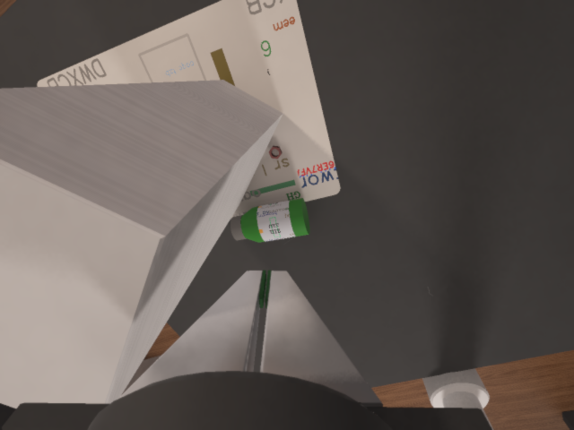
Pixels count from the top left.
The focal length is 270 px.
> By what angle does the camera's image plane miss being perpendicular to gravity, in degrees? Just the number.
28
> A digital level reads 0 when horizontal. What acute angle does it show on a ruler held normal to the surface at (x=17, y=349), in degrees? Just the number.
90
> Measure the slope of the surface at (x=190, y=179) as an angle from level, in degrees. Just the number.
90
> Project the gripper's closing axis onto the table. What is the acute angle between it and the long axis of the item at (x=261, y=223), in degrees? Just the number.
14
